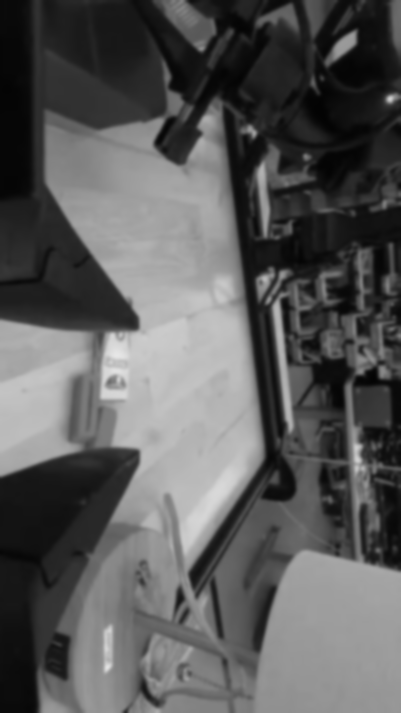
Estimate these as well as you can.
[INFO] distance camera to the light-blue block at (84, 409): 32.5 centimetres
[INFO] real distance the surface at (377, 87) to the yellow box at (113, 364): 30.1 centimetres
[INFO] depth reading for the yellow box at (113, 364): 35.7 centimetres
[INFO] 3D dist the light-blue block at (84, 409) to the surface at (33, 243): 29.8 centimetres
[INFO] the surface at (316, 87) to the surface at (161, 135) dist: 13.3 centimetres
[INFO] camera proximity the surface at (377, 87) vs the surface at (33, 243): The surface at (33, 243)
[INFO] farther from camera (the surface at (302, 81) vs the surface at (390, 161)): The surface at (390, 161)
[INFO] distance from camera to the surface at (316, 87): 31.5 centimetres
